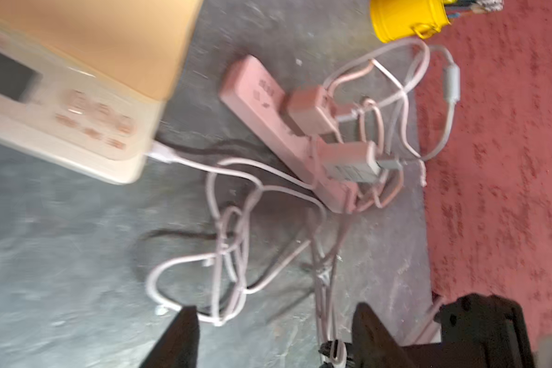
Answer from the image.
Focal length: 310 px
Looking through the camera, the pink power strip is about 283 millimetres away.
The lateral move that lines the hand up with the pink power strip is 20 millimetres to the left.
